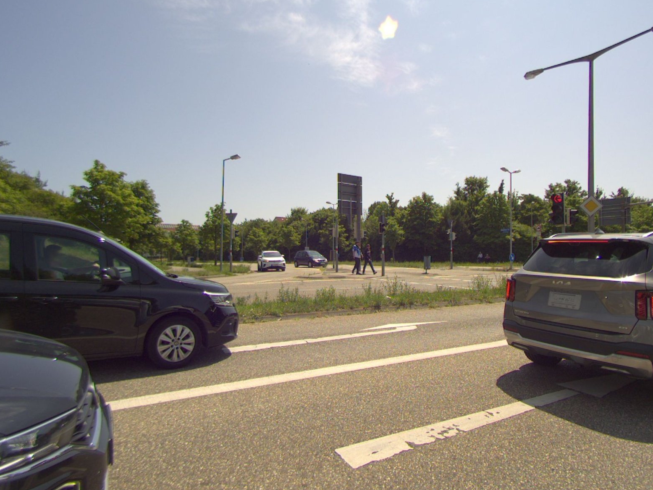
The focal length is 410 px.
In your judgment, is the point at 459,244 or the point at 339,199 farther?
the point at 459,244

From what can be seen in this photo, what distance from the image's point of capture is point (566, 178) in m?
64.5

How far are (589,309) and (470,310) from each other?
19.1 feet

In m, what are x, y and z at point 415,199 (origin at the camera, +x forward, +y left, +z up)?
(61.88, -13.42, 6.60)

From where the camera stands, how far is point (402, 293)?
10945 mm

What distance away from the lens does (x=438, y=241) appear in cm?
6072

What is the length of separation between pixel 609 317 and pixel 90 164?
32450 millimetres

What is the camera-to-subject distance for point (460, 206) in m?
61.0

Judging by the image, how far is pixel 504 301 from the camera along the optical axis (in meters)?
4.86

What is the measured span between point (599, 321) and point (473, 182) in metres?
67.7

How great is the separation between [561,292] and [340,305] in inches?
227

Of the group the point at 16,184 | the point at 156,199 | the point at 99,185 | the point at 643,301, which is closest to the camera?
the point at 643,301

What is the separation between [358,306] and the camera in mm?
9544

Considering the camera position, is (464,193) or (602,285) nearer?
(602,285)

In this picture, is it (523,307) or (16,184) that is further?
(16,184)

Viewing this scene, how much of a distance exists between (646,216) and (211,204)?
56646 millimetres

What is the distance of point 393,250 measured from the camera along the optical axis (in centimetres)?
6710

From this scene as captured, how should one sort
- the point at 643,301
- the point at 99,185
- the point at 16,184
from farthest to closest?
the point at 16,184 → the point at 99,185 → the point at 643,301

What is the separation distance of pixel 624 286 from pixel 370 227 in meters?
65.4

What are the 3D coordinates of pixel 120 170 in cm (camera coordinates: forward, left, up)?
(2895, 1420, 492)

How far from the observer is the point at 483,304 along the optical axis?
1061cm

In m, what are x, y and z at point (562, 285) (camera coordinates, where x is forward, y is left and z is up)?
(4.21, -2.44, -0.41)

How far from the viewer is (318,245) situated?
79.0 metres
